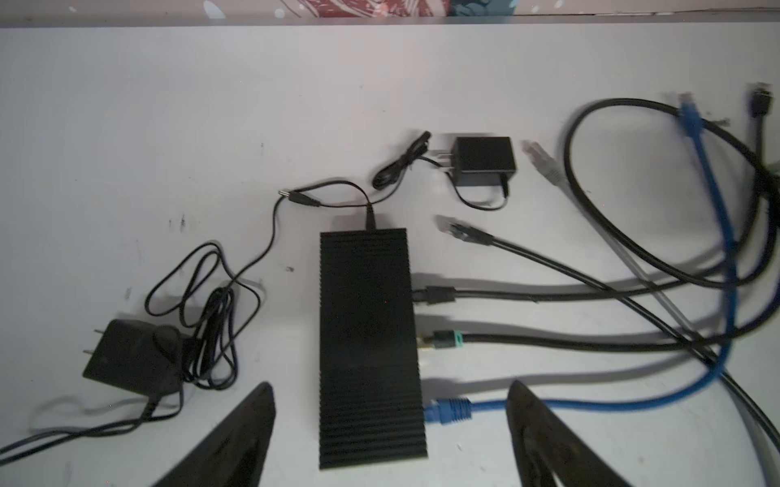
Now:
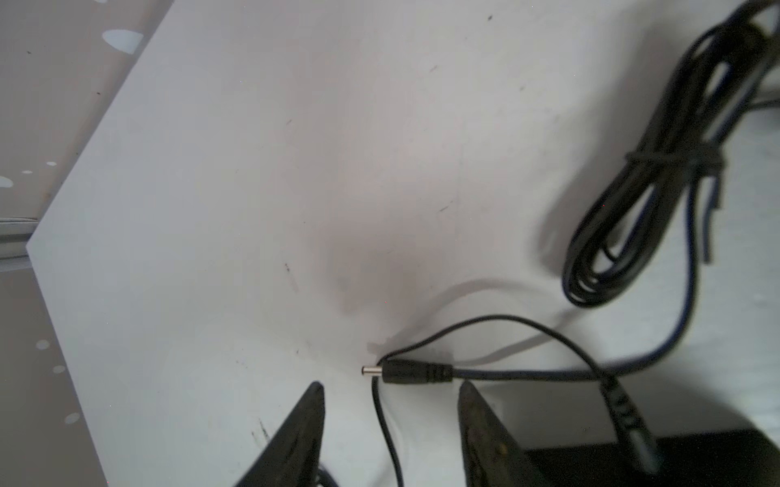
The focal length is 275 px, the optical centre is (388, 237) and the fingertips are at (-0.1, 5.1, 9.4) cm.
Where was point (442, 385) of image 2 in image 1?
[313, 208]
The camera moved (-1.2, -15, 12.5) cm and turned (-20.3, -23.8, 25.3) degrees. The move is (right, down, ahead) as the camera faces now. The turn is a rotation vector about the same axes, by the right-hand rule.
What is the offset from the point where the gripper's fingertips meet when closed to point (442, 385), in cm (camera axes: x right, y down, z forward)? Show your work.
Match in image 1: (313, 208)
Lens distortion: small
Corrected for the turn = (313, 208) rotated by (20.3, 23.8, -25.3) degrees = (397, 119)
Shift in y = 119 - 385 = -266 px
Pixels from centre = 119 - 237 = -118 px
Depth = (focal length * move down - pixels from centre * move ahead) / shift = (275 * (-15) - (-118) * 12.5) / (-266) = (-4125 - (-1475)) / (-266) = -2650 / (-266) = 10.0 cm
Right of the camera ~ 2.0 cm
Down from the camera ~ 5.0 cm
From the fingertips = (right, down, depth) - fingertips = (2.0, 5.0, 10.0) - (-0.1, 5.1, 9.4) = (2.1, -0.1, 0.6) cm
Between the fingers? maybe
